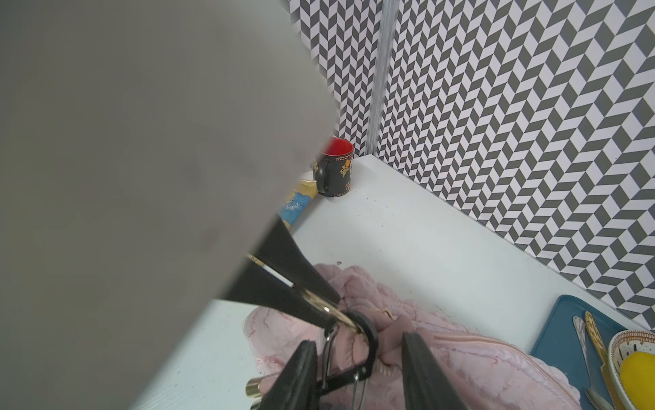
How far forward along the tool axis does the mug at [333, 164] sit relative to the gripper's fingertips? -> I'd say 17.4 in.
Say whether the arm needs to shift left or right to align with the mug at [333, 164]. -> Left, that's it.
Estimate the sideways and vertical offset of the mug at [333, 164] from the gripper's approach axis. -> Move the gripper 0.6 in left and 2.2 in down.
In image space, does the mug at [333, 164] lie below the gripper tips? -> No.
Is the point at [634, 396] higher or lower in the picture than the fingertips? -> In the picture, the point at [634, 396] appears lower than the fingertips.
